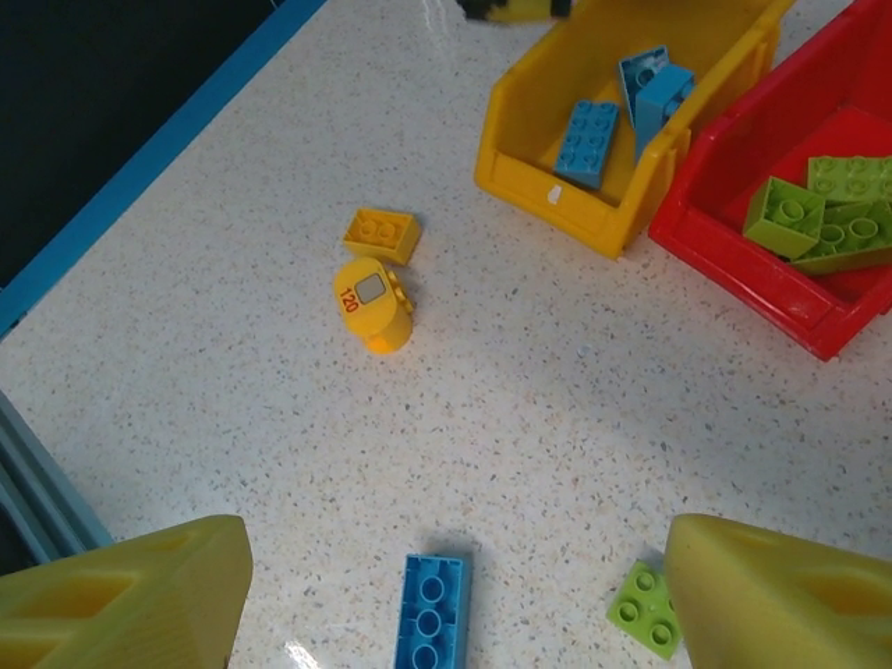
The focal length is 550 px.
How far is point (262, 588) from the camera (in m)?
0.33
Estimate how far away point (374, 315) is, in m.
0.35
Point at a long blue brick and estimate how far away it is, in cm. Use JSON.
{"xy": [432, 612], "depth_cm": 27.8}
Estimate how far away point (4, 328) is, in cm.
52.2
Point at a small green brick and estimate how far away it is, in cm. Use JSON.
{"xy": [643, 609], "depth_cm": 25.4}
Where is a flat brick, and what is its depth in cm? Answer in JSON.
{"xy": [379, 233], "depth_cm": 39.6}
